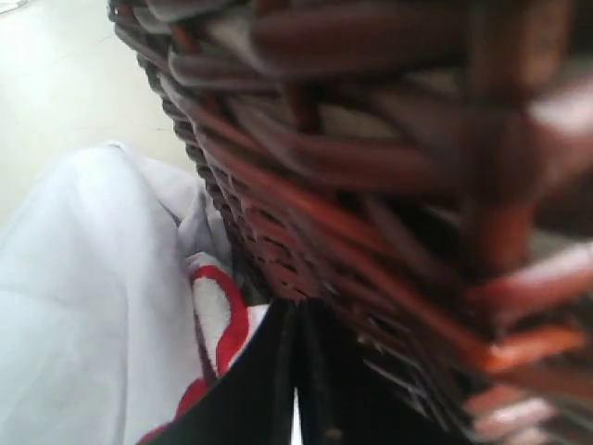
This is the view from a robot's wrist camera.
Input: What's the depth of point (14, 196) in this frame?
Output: 47.6cm
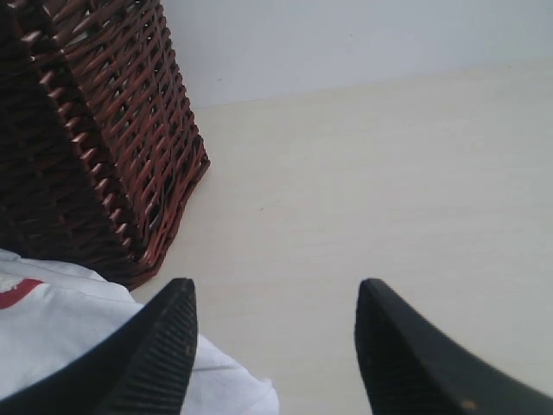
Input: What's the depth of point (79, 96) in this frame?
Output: 29.4cm
